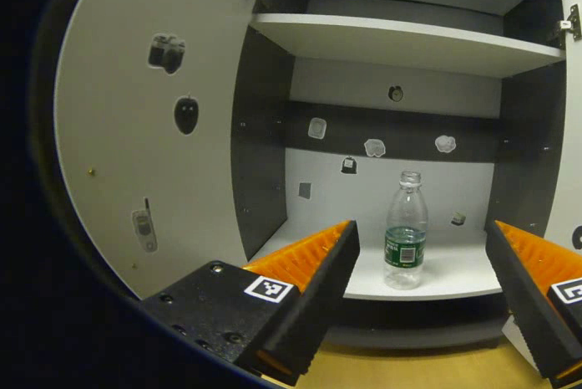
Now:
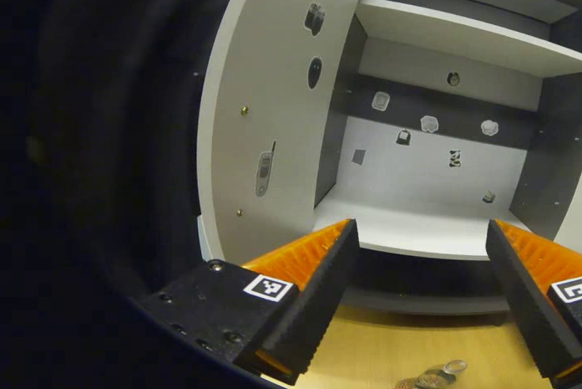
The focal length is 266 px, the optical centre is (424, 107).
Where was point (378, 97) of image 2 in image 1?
[314, 124]
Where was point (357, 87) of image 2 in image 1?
[289, 116]
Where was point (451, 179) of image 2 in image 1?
[411, 204]
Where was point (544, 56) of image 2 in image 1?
[495, 53]
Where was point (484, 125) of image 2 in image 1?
[439, 141]
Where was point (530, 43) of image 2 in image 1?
[474, 41]
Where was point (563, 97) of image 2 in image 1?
[524, 99]
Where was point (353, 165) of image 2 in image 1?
[301, 199]
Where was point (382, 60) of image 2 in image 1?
[314, 82]
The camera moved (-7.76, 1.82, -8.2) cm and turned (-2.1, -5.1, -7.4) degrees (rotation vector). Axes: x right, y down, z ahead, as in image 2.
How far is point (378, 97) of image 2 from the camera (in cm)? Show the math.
Same point in image 1: (314, 124)
Lens distortion: too large to triangulate
Depth by eye ≈ 64.5 cm
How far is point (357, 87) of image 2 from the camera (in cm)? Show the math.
Same point in image 1: (289, 116)
Lens distortion: too large to triangulate
Depth by eye ≈ 64.2 cm
